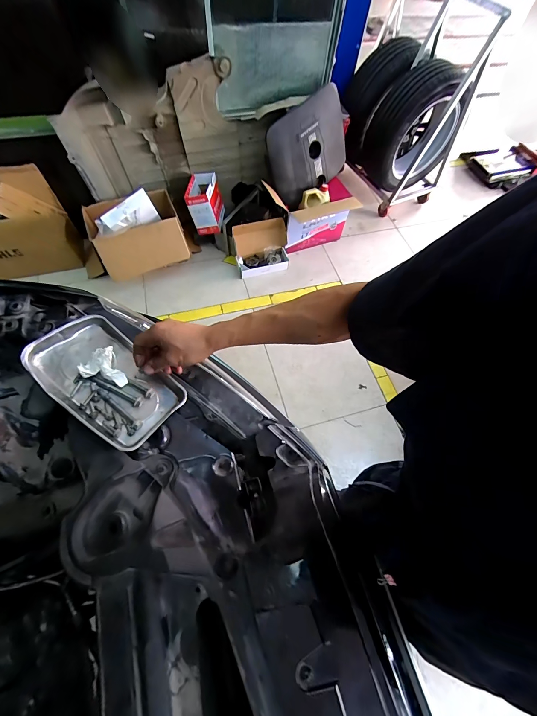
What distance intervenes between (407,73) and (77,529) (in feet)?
8.753

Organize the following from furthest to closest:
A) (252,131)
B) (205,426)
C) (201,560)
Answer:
(252,131) > (205,426) > (201,560)

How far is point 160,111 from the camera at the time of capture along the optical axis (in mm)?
1330

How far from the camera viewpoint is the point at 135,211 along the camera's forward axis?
142.1 cm

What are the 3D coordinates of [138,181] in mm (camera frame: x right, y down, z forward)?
(-723, -977, 1611)

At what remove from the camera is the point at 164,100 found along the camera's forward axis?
1.280 metres

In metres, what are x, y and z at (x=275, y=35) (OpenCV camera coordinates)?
(0.030, -1.378, 1.240)

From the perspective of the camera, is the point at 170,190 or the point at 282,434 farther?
the point at 170,190

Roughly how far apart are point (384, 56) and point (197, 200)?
137.5 cm

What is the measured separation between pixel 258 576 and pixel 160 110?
5.829ft

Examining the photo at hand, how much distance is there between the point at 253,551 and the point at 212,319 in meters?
1.325

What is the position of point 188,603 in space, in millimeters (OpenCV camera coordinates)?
(-108, 332, 393)

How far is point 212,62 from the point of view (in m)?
1.210

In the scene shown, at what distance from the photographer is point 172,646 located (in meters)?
0.369

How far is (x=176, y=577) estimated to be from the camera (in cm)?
40.0

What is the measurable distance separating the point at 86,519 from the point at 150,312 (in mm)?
1445

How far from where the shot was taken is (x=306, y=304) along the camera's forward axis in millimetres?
421

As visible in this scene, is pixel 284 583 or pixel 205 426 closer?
pixel 284 583

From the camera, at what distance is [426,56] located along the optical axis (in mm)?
1779

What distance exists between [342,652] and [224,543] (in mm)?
213

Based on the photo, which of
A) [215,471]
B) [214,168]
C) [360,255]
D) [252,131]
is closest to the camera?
[215,471]

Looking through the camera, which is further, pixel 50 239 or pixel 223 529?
pixel 50 239

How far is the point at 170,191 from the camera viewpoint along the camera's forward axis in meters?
1.708
